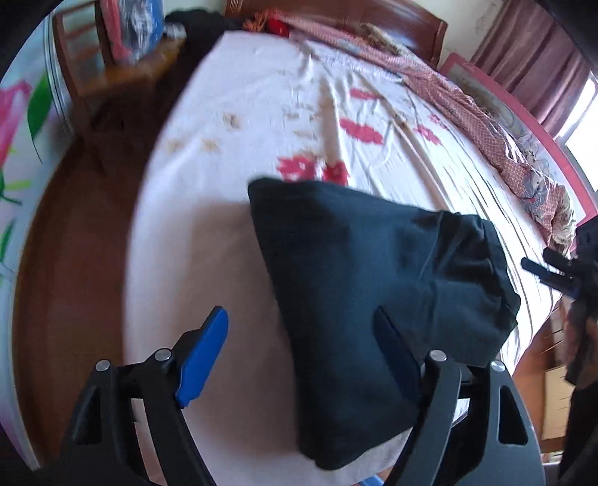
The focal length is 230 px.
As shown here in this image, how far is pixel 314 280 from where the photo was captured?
14.4 centimetres

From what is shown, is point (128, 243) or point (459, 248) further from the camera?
point (459, 248)

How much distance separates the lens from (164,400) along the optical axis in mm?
49

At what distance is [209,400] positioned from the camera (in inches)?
5.87

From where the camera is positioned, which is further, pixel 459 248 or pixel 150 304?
pixel 459 248

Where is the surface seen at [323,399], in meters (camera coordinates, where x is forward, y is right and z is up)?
(0.115, 0.015, -0.089)

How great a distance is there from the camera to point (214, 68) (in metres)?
0.428

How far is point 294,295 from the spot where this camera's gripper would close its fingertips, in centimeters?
1.1

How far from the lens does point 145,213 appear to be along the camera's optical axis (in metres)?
0.208

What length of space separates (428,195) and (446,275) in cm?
19.8

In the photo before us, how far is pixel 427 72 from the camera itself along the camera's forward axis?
2.395 ft

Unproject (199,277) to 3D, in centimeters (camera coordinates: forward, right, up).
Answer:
(19.5, -9.0, -2.6)

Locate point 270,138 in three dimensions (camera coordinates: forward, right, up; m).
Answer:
(0.309, -0.041, 0.163)

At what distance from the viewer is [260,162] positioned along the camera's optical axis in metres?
0.280

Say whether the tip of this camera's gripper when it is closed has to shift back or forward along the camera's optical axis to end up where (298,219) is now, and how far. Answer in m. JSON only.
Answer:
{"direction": "forward", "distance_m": 0.038}

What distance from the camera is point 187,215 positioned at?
22.1 centimetres

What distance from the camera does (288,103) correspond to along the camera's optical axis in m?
0.380

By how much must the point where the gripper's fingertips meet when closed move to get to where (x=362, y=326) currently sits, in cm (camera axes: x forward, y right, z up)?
(0.8, 4.2, -1.5)

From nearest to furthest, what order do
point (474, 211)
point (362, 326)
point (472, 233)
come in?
point (362, 326), point (472, 233), point (474, 211)

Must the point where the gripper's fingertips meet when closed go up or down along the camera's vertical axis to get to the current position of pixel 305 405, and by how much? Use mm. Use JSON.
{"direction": "down", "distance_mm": 62}

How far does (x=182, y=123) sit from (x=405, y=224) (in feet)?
1.137

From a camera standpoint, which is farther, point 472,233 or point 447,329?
point 472,233

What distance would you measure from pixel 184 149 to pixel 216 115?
102 mm

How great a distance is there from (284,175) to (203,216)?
0.371 ft

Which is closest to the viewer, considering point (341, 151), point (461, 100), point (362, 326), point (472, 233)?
point (362, 326)

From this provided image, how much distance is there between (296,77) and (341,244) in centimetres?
54.5

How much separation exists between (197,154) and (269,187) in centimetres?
14.3
